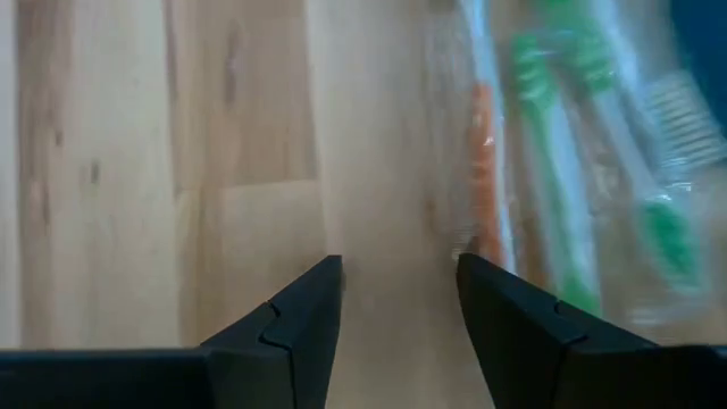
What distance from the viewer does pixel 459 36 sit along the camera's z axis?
0.12 m

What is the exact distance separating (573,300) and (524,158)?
47mm

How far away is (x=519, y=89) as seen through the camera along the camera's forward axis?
0.393 ft

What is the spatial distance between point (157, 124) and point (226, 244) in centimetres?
4.2

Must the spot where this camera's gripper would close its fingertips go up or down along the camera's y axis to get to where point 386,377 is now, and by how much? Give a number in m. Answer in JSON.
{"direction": "down", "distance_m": 0.033}

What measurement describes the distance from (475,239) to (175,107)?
0.331 feet

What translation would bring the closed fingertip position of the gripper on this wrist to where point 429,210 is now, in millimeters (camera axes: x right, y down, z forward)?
(8, -16, 5)

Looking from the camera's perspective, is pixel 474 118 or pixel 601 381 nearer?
pixel 601 381

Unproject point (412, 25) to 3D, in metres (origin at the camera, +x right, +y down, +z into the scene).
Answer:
(0.014, -0.058, 0.120)

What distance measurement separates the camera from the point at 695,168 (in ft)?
0.39

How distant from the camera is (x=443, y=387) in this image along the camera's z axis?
110 mm

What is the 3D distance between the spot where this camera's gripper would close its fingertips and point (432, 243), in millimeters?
11

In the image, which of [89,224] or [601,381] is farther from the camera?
[89,224]

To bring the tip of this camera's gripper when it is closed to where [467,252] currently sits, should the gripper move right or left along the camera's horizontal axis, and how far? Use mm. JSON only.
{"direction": "right", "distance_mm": 19}

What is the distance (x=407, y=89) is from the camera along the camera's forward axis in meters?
0.12

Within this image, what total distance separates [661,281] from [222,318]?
5.43 inches

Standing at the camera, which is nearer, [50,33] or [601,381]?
[601,381]

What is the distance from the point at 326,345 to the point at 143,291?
0.06 metres

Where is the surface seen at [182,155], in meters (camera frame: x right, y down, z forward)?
(-0.057, -0.015, 0.110)

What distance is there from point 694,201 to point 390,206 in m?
0.10

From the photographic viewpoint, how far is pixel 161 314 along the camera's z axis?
10.6 centimetres

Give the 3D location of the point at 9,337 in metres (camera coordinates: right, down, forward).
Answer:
(-0.102, 0.038, 0.103)

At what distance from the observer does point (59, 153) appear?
0.11 meters

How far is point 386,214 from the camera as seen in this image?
11.3 cm

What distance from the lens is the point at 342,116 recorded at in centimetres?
11.5
